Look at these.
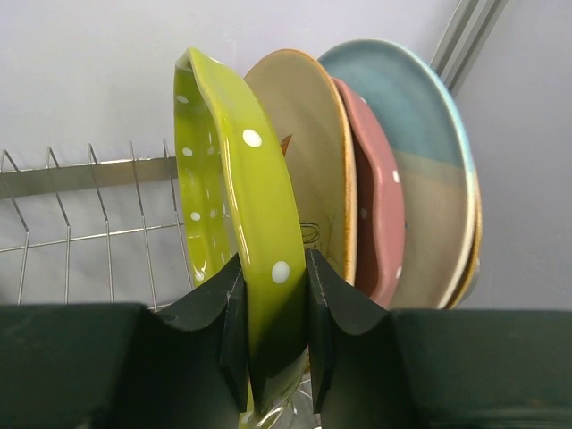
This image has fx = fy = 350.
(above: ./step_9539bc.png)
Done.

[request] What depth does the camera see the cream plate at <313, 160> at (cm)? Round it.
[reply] 18 centimeters.
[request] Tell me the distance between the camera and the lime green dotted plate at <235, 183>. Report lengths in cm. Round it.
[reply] 9 centimeters.
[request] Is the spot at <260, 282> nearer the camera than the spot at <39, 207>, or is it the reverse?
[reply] The spot at <260, 282>.
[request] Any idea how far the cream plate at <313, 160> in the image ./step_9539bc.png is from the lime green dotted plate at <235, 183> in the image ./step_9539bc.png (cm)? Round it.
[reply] 10 centimeters.
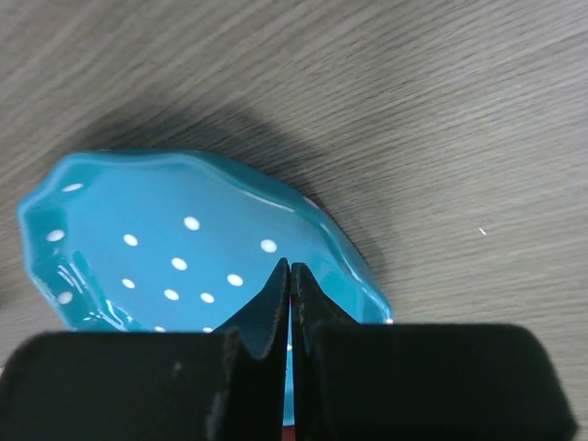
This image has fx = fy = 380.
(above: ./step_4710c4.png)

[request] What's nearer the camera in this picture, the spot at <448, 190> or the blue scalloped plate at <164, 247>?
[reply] The spot at <448, 190>.
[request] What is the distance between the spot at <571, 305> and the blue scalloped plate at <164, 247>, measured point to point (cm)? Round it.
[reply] 19 centimeters.
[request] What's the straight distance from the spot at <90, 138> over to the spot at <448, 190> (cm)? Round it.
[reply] 16 centimeters.
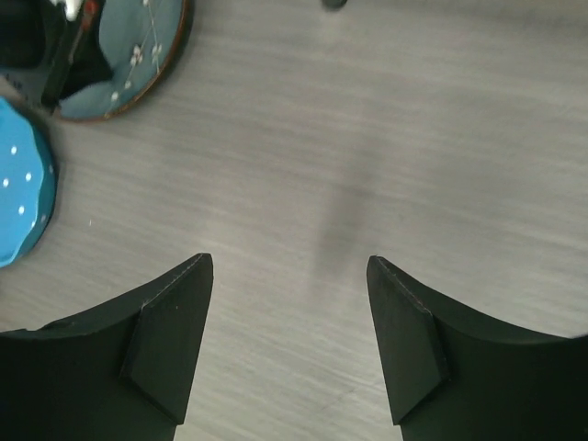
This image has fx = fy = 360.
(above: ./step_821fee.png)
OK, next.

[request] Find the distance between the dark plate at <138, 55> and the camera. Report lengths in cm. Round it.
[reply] 35 centimeters.
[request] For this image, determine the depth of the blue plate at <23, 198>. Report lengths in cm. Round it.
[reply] 38 centimeters.
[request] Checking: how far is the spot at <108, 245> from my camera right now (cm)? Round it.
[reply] 36 centimeters.
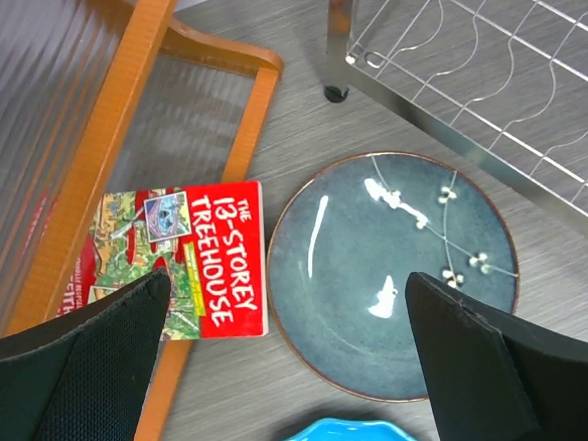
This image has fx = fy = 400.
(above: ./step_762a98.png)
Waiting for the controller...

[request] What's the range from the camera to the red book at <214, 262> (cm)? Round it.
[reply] 33 centimeters.
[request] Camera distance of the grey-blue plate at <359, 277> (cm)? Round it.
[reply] 36 centimeters.
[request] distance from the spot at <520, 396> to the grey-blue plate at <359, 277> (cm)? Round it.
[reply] 28 centimeters.
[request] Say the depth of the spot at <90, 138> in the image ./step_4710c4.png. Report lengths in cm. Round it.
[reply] 17 centimeters.
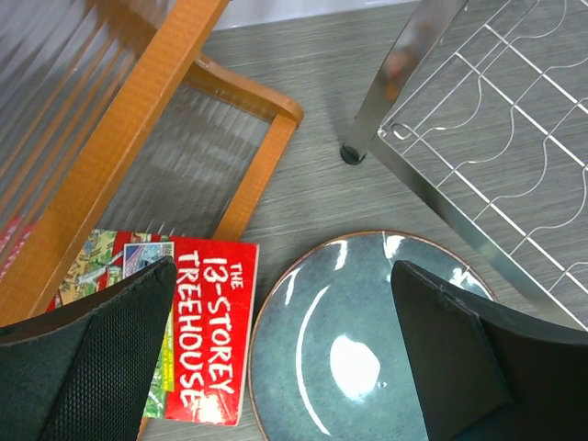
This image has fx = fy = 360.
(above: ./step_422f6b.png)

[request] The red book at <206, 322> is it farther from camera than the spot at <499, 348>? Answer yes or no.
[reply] Yes.
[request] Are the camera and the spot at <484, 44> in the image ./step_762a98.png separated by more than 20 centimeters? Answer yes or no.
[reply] Yes.
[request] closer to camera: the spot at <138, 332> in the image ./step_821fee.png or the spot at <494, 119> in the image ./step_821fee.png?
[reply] The spot at <138, 332> in the image ./step_821fee.png.
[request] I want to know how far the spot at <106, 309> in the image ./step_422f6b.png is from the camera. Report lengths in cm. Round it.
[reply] 9 centimeters.
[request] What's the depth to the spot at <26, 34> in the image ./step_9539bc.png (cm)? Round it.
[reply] 23 centimeters.
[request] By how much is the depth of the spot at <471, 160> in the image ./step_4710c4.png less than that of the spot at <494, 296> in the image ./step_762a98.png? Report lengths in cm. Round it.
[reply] 19 centimeters.
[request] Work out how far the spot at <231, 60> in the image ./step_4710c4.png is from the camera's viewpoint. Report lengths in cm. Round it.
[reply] 13 centimeters.
